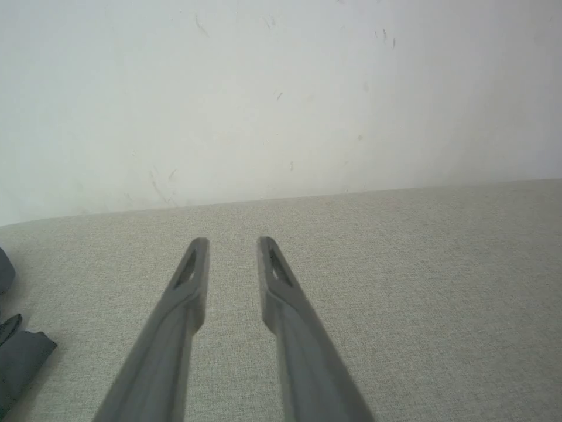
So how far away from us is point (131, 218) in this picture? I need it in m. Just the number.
0.386
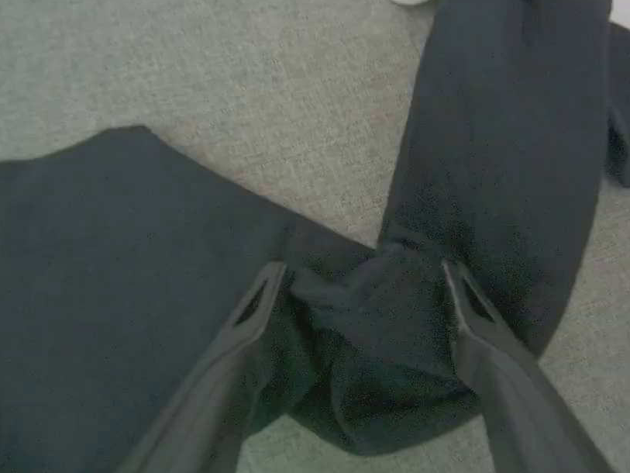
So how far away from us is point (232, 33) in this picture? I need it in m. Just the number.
0.144
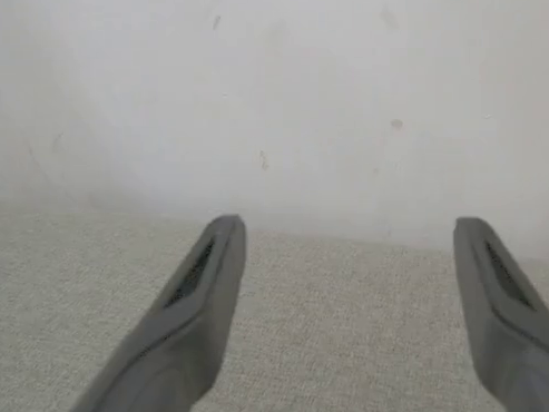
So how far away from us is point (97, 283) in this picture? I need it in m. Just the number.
0.355
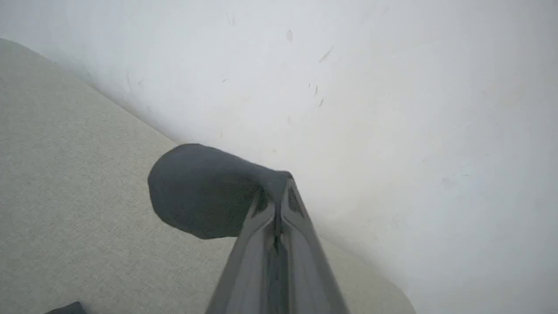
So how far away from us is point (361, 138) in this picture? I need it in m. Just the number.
0.372
